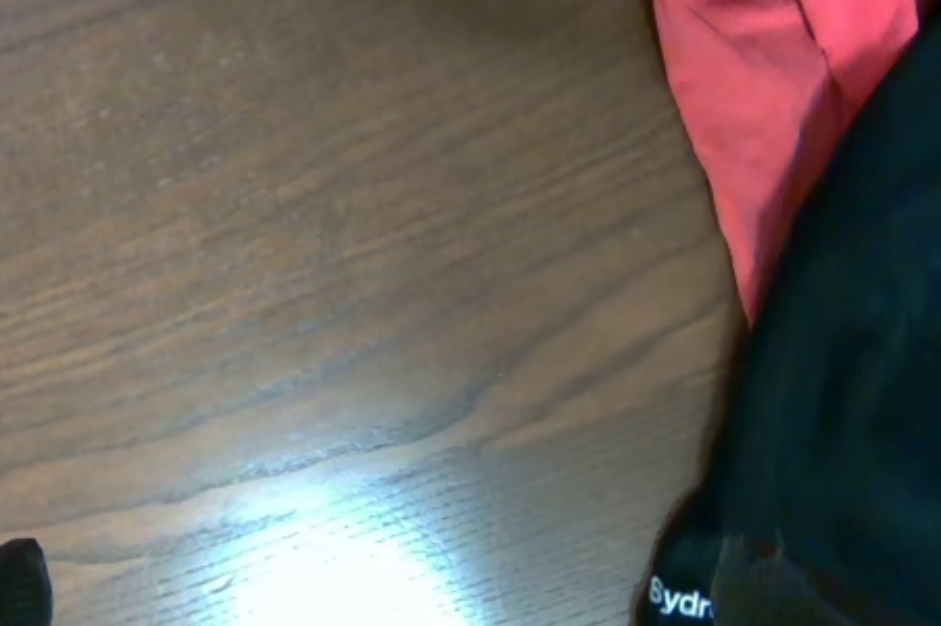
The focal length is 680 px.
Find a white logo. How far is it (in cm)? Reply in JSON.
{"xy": [689, 602], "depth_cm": 25.0}
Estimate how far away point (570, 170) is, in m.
0.24
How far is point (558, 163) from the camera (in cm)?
24.0
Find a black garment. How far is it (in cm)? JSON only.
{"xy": [862, 474], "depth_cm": 23.4}
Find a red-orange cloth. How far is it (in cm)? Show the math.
Position in the image: (783, 42)
Edge pixels: (658, 29), (839, 137)
Span in pixels = √((839 - 658)² + (137 - 29)²) = 211 px
Real span ≈ 7.2 cm
Depth = focal length × real span / span in pixels = 680 × 7.2 / 211 = 23.2 cm
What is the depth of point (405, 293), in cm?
24.8
